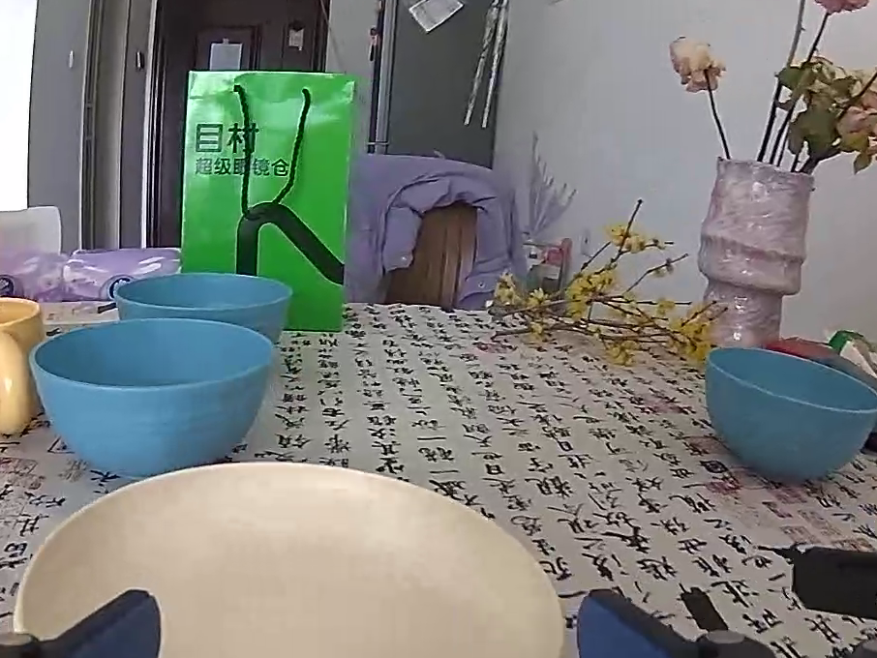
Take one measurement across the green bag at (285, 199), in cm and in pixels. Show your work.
Real size ≈ 16.6 cm
Endpoints: (182, 195), (348, 203)
Apparent size = √((348 - 182)² + (203 - 195)²) = 166 px
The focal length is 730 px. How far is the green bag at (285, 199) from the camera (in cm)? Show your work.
Depth = focal length × real size / apparent size = 730 × 16.6 / 166 = 73.0 cm
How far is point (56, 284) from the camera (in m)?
0.702
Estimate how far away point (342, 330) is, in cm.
73.9
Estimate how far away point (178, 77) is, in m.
4.358
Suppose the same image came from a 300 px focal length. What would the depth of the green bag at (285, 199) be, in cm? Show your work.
Depth = focal length × real size / apparent size = 300 × 16.6 / 166 = 30.0 cm
